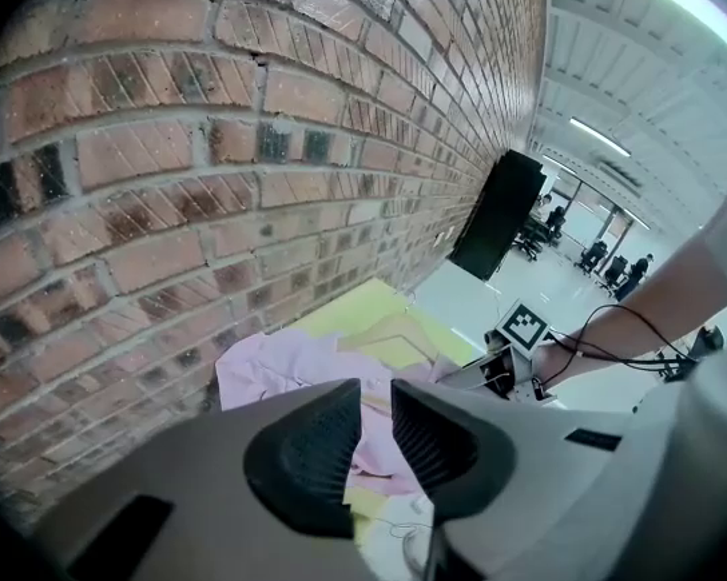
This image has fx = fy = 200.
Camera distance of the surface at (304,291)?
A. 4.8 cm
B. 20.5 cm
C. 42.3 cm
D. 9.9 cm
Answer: C
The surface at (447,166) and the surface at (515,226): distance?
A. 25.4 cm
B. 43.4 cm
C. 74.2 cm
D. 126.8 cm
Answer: D
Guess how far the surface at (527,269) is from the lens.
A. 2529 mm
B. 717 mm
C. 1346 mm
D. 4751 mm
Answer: A
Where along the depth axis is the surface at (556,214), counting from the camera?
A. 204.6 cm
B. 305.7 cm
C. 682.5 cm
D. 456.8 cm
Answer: B
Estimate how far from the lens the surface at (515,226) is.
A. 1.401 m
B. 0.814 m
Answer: A
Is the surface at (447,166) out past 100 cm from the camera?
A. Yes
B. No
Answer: B
